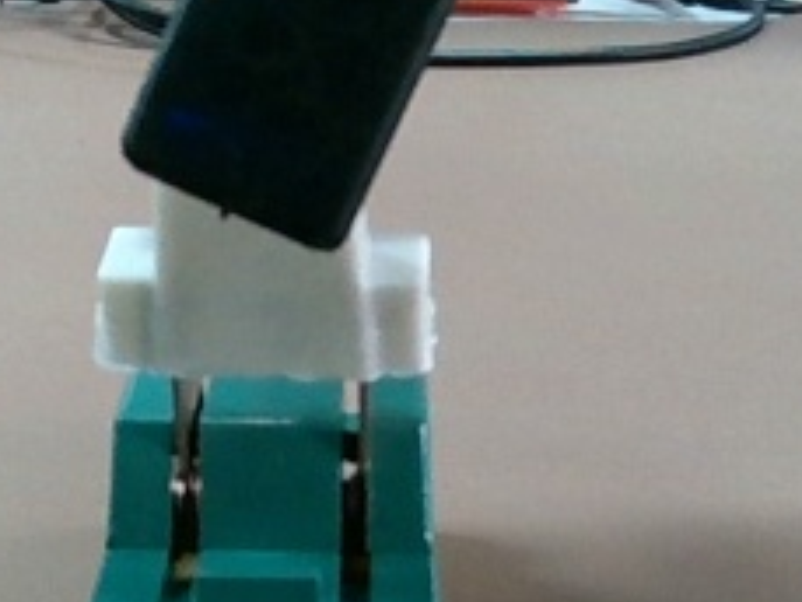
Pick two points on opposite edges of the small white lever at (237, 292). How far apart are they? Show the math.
True span ≈ 4.3 cm
Endpoints: (98, 273), (435, 320)
Span in pixels = √((435 - 98)² + (320 - 273)²) = 340 px
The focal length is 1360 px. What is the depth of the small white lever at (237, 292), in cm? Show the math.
Distance from the camera = focal length × true span / span in pixels = 1360 × 4.3 / 340 = 17.2 cm
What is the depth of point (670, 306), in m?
0.323
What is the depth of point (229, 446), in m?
0.174
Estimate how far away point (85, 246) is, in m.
0.353
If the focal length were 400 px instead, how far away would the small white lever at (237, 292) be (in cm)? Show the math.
Distance from the camera = focal length × true span / span in pixels = 400 × 4.3 / 340 = 5.1 cm
